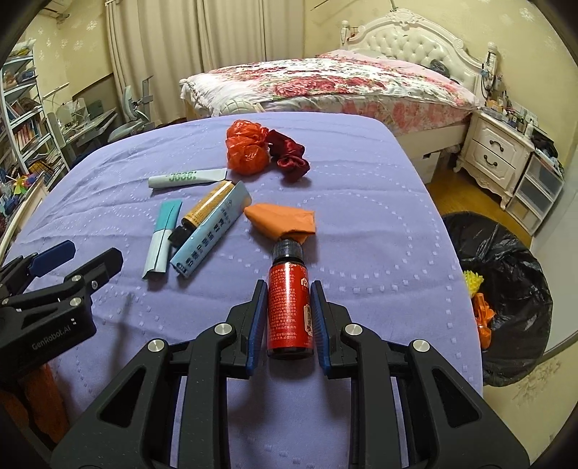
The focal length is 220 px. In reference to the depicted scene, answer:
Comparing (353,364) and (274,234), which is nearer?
(353,364)

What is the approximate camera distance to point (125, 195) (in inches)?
8.85

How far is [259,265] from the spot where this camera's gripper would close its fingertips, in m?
0.033

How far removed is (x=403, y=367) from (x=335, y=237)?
11.0 centimetres

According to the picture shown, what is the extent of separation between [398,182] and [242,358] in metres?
0.210

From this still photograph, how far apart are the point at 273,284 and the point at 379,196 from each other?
5.23 inches

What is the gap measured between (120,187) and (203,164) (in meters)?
0.133

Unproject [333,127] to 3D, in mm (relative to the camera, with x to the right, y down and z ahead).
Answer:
(65, -158, 304)

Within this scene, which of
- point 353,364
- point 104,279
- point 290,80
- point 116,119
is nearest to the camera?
point 353,364

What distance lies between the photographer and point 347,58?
1.606 meters

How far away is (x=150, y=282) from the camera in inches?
5.55

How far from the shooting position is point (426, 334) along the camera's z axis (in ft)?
0.346

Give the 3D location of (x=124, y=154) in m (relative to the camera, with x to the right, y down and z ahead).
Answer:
(-0.322, -0.152, 0.324)

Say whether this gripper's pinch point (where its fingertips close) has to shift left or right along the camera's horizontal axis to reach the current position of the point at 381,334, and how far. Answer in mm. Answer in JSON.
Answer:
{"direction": "right", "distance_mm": 51}

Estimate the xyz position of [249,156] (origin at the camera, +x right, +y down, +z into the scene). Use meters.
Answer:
(-0.041, -0.077, 0.212)

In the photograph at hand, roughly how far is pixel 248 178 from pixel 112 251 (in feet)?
0.485

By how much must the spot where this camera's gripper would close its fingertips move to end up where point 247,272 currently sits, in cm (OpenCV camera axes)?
(-2.9, -1.0, 1.6)

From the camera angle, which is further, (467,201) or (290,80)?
(467,201)

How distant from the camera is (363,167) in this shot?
8.84 inches

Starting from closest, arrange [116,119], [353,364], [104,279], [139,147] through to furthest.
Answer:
[353,364]
[104,279]
[139,147]
[116,119]

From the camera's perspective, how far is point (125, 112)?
141.8 cm

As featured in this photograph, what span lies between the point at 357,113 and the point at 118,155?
0.705m

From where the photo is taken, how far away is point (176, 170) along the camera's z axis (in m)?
0.251

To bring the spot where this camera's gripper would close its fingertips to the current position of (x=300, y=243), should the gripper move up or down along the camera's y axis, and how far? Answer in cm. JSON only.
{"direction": "up", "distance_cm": 3.0}

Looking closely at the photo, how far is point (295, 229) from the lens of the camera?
14.1cm

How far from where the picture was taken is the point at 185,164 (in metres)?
0.257

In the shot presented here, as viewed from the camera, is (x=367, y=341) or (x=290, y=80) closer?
(x=367, y=341)
